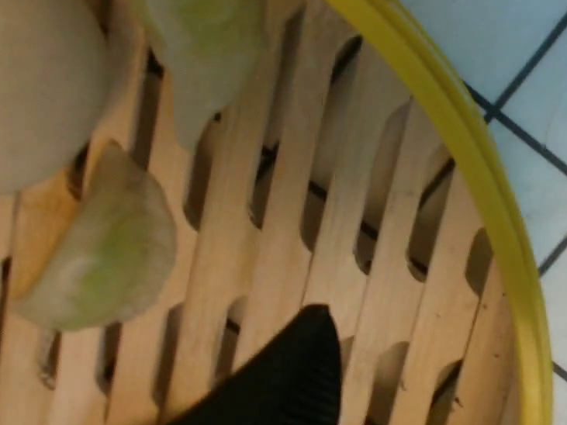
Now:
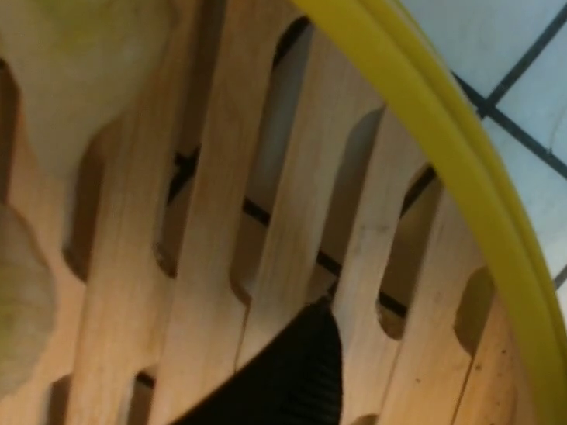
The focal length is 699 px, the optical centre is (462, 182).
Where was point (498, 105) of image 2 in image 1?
[502, 110]
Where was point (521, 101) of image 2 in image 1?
[520, 107]
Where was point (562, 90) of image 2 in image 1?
[552, 98]
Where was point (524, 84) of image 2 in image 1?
[522, 93]
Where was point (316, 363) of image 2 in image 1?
on the gripper
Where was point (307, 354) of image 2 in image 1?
on the gripper
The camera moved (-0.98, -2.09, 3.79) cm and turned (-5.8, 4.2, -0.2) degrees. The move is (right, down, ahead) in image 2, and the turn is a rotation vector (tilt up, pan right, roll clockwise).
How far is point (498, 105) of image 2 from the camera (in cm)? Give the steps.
Same point in image 1: (502, 110)
Lens distortion: small
Corrected for the turn = (502, 110) rotated by (5.8, -4.2, 0.2) degrees = (451, 38)
Shift in y = 38 - 105 = -67 px
Pixels from centre = 38 - 182 = -144 px
Depth = (focal length * move down - pixels from centre * move ahead) / shift = (699 * (-2.09) - (-144) * 3.79) / (-67) = (-1460.91 - (-545.76)) / (-67) = -915.15 / (-67) = 13.7 cm
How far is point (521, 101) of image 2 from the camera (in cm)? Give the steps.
Same point in image 1: (520, 107)
Lens distortion: small
Corrected for the turn = (520, 107) rotated by (5.8, -4.2, 0.2) degrees = (469, 35)
Shift in y = 35 - 101 = -66 px
Pixels from centre = 35 - 182 = -147 px
Depth = (focal length * move down - pixels from centre * move ahead) / shift = (699 * (-2.09) - (-147) * 3.79) / (-66) = (-1460.91 - (-557.13)) / (-66) = -903.78 / (-66) = 13.7 cm
